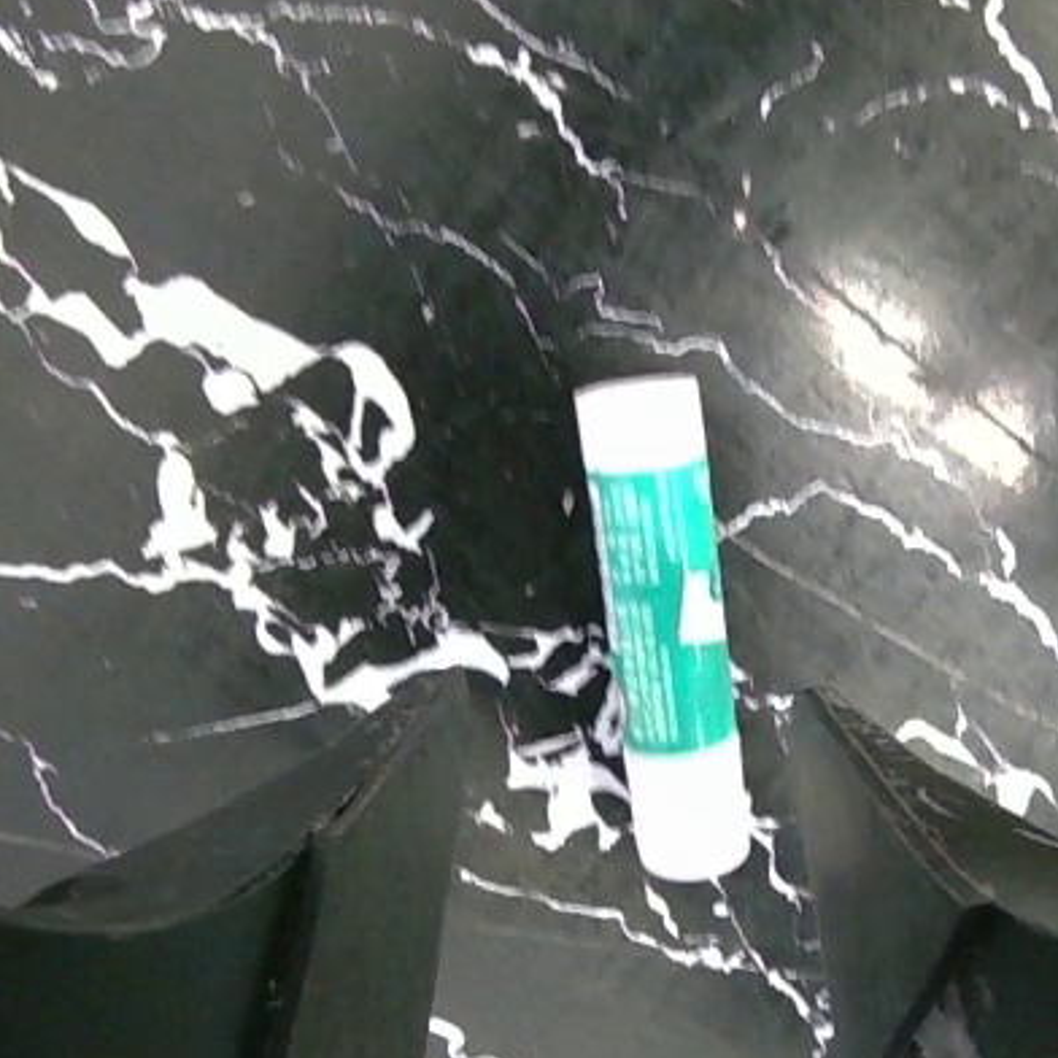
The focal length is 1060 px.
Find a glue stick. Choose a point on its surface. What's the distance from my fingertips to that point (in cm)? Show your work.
Where the fingertips would meet: at (635, 694), depth ≈ 14.9 cm
Glue stick: at (641, 425), depth ≈ 16.0 cm
Forward = object depth - fingertip depth = 16.0 - 14.9 = 1.1 cm
Right of the fingertips ≈ 0.1 cm
Down from the fingertips ≈ -3.9 cm
Straight-line distance = √(forward² + right² + down²) = √(1.1² + 0.1² + (-3.9)²) = 4.1 cm
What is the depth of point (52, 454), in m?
0.18
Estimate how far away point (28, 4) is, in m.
0.16
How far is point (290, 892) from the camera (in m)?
0.07
